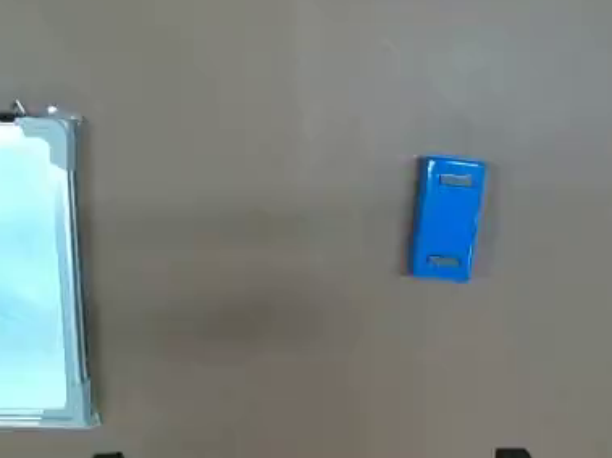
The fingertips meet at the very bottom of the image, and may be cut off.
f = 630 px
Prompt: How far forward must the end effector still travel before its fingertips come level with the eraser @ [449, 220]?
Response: 39.9 centimetres

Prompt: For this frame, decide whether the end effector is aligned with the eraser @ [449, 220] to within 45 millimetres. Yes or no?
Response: no

